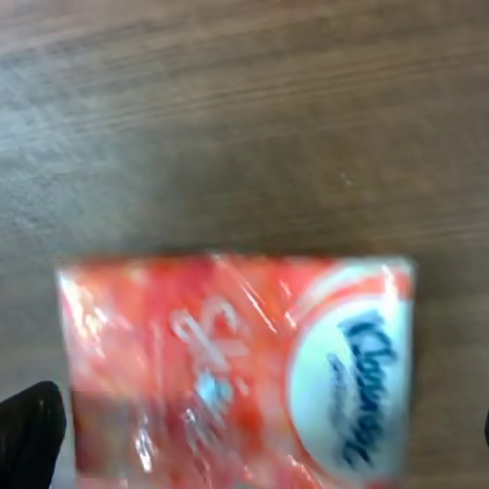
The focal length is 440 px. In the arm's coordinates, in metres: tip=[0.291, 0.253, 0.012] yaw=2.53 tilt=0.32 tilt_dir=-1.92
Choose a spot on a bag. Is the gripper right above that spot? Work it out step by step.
Bag: at (242, 352)
Going straight down, the gripper lands at: (274, 404)
Offset right in the picture ≈ -0.006 m
Offset up in the picture ≈ 0.014 m
Picture right, in the arm's axes = (cos(yaw), sin(yaw)) = (cos(2.53), sin(2.53)) = (-0.819, 0.574)
Picture up, in the arm's axes = (-sin(yaw), cos(yaw)) = (-0.574, -0.819)
Move = offset right · picture right + offset up · picture up = -0.006 · (-0.819, 0.574) + 0.014 · (-0.574, -0.819) = (-0.003, -0.015) m
New position = tip + move = (0.291, 0.253) + (-0.003, -0.015) = (0.288, 0.238) m
Length of the move = √((-0.003)² + (-0.015)²) = 0.015 m
Lined up (within 0.02 m)? 0.015 < 0.02, so yes
